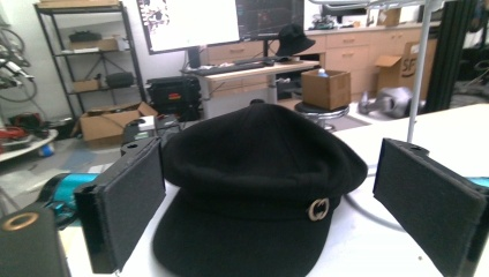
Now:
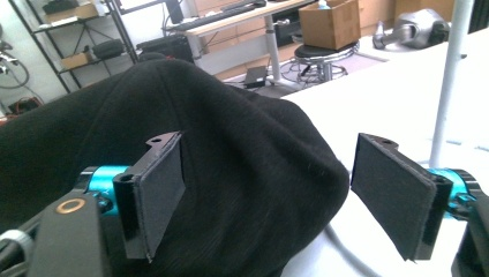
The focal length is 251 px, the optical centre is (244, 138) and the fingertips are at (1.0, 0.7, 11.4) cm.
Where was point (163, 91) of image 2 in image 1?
[271, 119]
